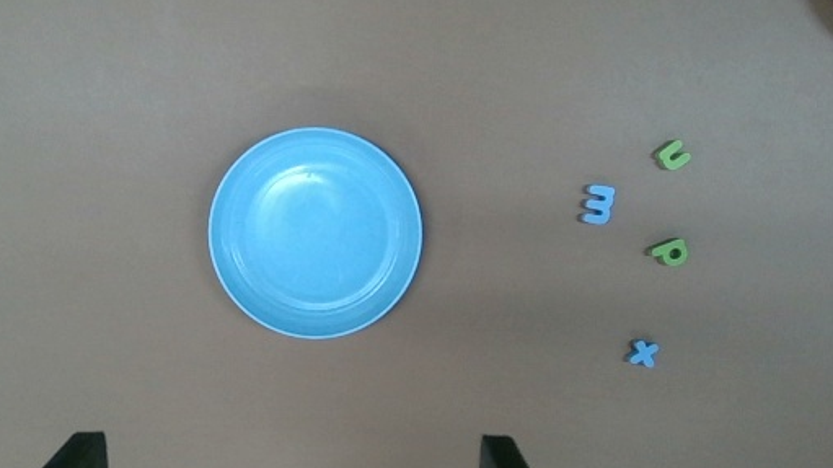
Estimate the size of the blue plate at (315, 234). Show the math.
Physical size: about 20.2 cm
Edge pixels: (207, 233), (423, 233)
Apparent size = 423 - 207 = 216 px
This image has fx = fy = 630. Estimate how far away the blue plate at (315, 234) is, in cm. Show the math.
Depth = focal length * physical size / apparent size = 630 * 20.2 / 216 = 58.9 cm
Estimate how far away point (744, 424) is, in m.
0.634
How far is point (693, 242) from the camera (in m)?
0.611
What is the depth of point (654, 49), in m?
0.587
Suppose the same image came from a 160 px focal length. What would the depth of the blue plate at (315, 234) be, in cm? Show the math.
Depth = focal length * physical size / apparent size = 160 * 20.2 / 216 = 15.0 cm
